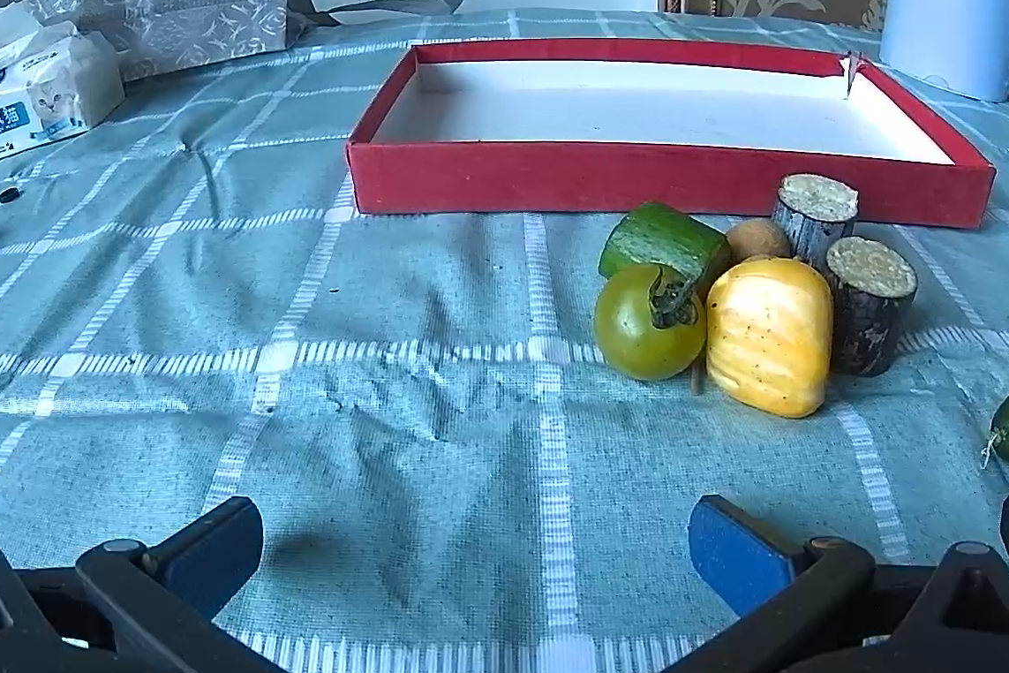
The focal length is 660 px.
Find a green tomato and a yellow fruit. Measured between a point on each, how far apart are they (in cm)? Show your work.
Green tomato: at (644, 340), depth ≈ 18.0 cm
Yellow fruit: at (772, 308), depth ≈ 17.1 cm
Gap across the image ≈ 3.7 cm
Depth gap = 18.0 - 17.1 = 0.9 cm
Total distance = √(gap across the image² + depth gap²) = √(3.7² + 0.9²) = 3.8 cm
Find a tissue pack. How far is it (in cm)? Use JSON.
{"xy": [56, 93], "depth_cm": 42.9}
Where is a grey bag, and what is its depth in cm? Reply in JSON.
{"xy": [174, 9], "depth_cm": 52.2}
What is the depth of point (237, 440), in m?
0.18
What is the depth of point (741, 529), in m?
0.11
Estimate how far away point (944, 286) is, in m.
0.23
